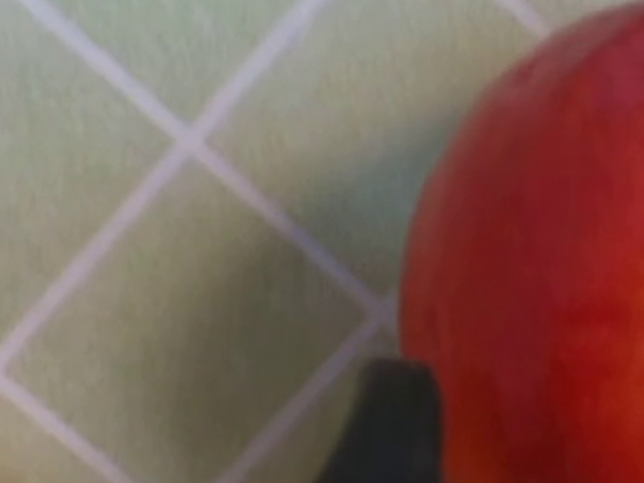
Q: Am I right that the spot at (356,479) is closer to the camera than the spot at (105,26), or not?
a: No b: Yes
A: b
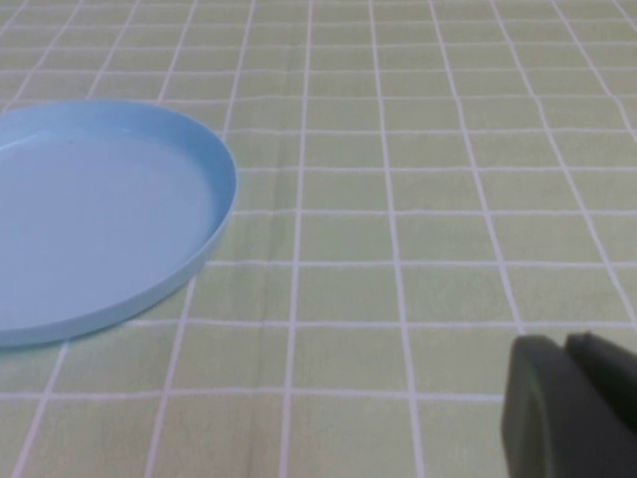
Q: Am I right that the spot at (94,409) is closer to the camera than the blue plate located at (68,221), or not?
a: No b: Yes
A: b
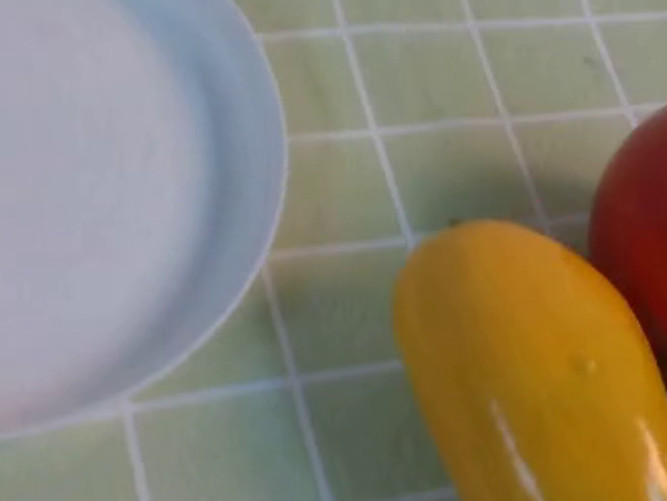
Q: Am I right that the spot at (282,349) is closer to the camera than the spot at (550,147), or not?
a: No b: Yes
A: b
